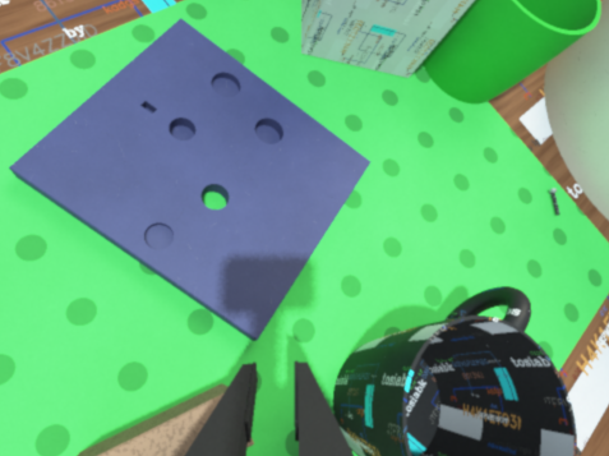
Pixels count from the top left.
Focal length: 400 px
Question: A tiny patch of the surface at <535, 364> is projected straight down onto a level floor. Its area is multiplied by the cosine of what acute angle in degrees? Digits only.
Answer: 89

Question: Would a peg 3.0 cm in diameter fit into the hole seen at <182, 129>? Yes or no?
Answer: No

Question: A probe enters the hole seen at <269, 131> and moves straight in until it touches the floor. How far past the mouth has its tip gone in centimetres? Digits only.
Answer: 0.8

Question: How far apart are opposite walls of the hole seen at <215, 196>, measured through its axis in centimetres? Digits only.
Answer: 1.5

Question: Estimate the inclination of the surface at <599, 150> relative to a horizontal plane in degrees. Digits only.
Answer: 85

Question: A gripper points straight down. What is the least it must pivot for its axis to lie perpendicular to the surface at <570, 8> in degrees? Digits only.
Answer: 89

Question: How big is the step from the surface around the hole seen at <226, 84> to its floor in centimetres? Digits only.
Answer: 0.5

